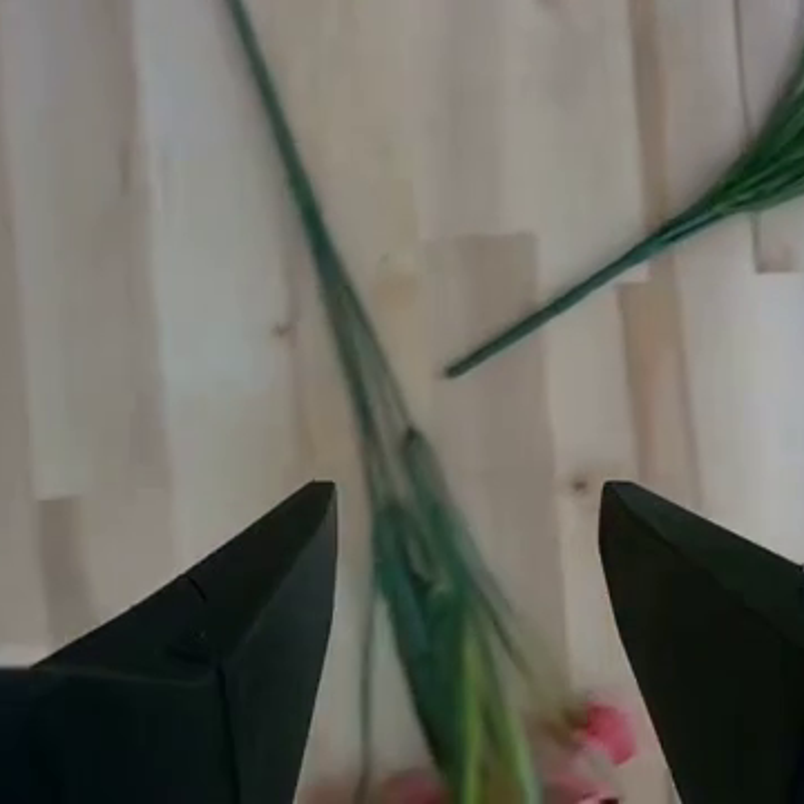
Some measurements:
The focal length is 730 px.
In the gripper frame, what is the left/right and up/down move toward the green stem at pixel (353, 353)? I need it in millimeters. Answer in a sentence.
The alignment correction needed for the green stem at pixel (353, 353) in gripper coordinates is 33 mm left and 20 mm down.
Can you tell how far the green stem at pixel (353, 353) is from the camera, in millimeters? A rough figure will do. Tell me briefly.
About 254 mm.
